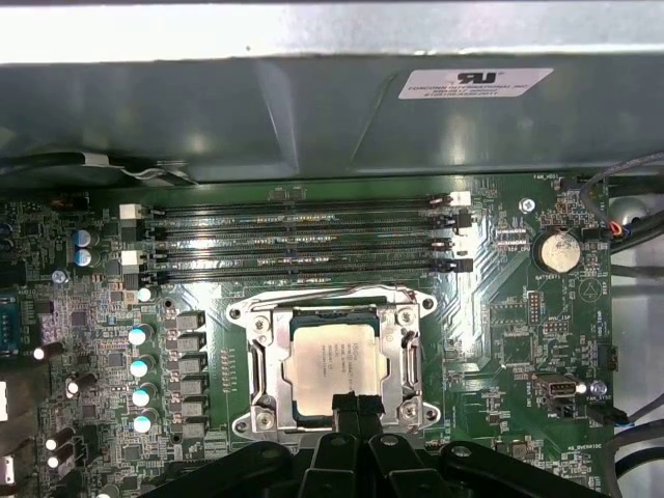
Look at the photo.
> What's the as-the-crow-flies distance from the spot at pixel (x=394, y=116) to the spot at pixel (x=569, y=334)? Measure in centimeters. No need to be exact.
16 cm
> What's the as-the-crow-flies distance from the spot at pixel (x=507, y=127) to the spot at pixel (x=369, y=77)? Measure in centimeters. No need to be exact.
6 cm
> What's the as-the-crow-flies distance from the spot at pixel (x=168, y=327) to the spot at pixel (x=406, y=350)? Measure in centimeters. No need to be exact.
12 cm
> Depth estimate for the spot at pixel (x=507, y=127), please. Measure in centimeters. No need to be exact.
13 cm
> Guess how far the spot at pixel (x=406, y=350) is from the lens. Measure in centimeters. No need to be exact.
20 cm
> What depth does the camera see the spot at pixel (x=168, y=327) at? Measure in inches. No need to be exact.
8 in
